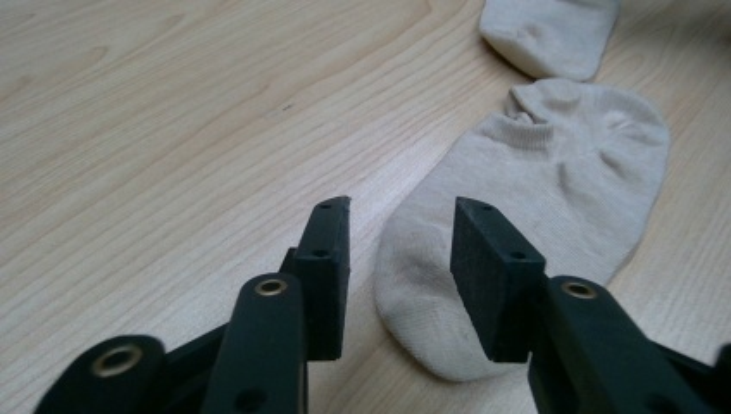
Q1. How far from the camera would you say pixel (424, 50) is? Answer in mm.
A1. It's 229 mm away.

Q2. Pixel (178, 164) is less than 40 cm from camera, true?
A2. yes

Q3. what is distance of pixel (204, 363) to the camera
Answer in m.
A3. Somewhere near 0.065 m.

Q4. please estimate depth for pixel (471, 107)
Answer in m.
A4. Somewhere near 0.203 m.

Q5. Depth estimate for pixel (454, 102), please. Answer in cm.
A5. 20.5 cm.

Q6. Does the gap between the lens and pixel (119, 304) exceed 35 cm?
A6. no

